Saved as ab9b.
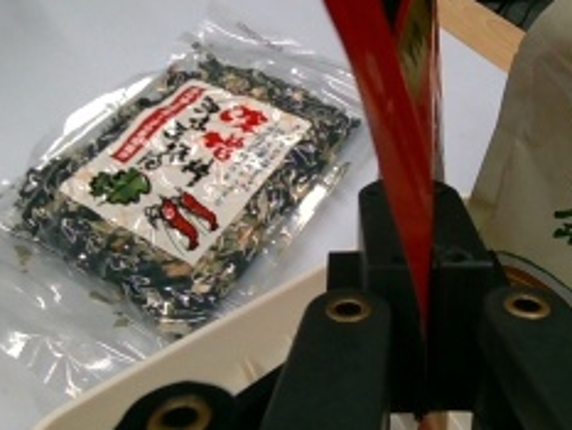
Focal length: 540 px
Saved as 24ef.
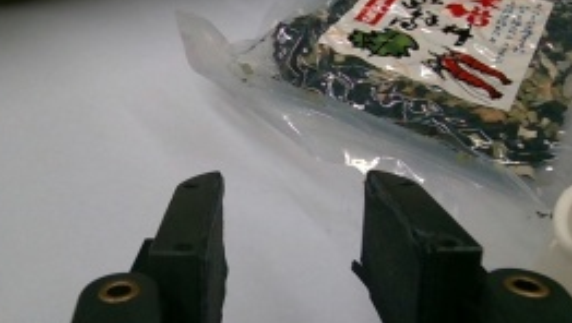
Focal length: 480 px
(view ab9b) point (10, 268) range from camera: 0.313 m
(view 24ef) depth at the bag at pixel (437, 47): 0.257 m
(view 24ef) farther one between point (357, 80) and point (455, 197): point (357, 80)
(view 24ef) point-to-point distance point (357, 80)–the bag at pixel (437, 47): 0.053 m
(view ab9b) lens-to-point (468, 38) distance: 0.423 m
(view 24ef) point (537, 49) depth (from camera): 0.261 m
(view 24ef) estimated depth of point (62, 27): 0.294 m
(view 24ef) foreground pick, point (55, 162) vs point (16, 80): point (55, 162)
